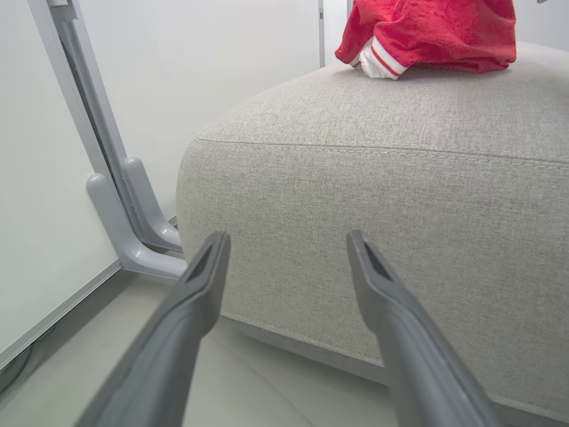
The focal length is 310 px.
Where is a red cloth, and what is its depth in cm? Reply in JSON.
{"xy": [440, 33], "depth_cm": 27.8}
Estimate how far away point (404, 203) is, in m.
0.230
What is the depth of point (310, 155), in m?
0.262
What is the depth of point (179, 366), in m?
0.067
